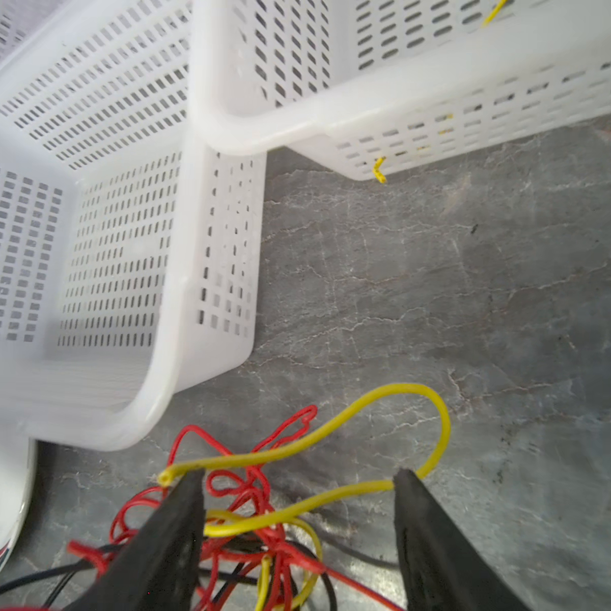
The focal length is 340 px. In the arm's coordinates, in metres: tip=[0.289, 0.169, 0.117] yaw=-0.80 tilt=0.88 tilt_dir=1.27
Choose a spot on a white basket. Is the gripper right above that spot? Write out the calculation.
White basket: at (345, 64)
Going straight down, the gripper lands at: (393, 444)
Error right in the image ≈ -0.010 m
Error up in the image ≈ 0.228 m
Image right, in the arm's axes = (cos(yaw), sin(yaw)) = (cos(-0.80), sin(-0.80)) = (0.697, -0.717)
Image up, in the arm's axes = (-sin(yaw), cos(yaw)) = (0.717, 0.697)
Move = error right × image right + error up × image up = -0.010 × (0.697, -0.717) + 0.228 × (0.717, 0.697) = (0.157, 0.166) m
Target = tip + move = (0.289, 0.169) + (0.157, 0.166) = (0.446, 0.335) m
Distance to move = √(0.157² + 0.166²) = 0.228 m
Lined up (within 0.02 m)? 0.228 ≥ 0.02, so no
